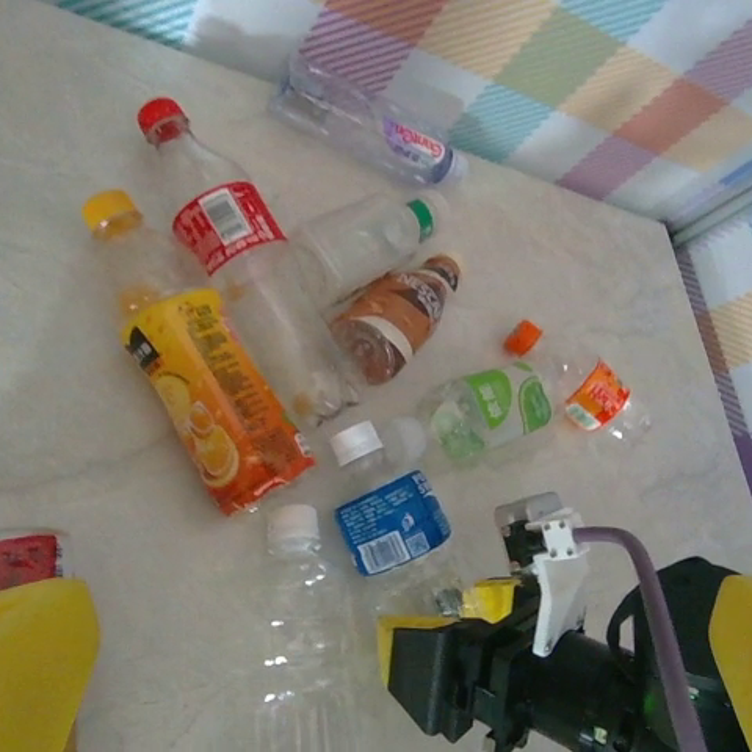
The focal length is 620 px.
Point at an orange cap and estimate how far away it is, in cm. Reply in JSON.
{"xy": [524, 337], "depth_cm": 54.6}
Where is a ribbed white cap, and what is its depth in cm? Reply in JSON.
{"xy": [353, 442], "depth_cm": 40.1}
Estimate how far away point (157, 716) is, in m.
0.318
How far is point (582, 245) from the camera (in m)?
0.703
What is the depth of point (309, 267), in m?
0.418
